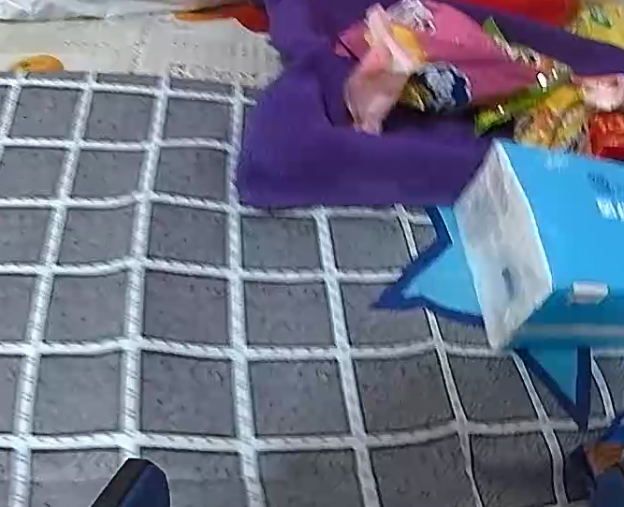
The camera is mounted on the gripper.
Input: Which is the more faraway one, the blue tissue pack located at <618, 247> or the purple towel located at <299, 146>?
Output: The purple towel
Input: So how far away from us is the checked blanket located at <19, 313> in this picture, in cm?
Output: 21.6 cm
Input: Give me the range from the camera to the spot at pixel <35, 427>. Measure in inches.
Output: 7.4 in
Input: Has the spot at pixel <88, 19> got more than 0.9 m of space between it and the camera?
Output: No
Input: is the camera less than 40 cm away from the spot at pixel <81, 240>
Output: Yes
